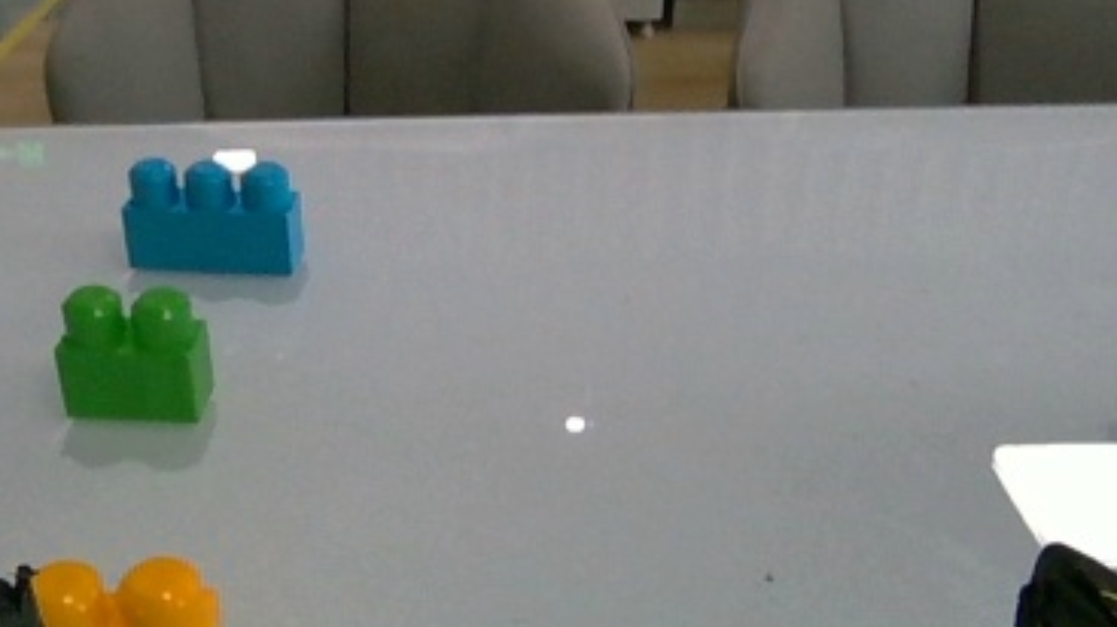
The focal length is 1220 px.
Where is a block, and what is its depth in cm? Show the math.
Pixel: (223, 226)
Edges: (123, 214), (299, 219)
Apparent span = sqrt((299 - 123)^2 + (219 - 214)^2) = 176 px
Actual span ≈ 10.0 cm
Distance from the camera = focal length * actual span / apparent span = 1220 * 10.0 / 176 = 69.3 cm
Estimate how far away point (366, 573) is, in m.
0.472
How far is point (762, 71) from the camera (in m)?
0.942
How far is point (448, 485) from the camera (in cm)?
52.0
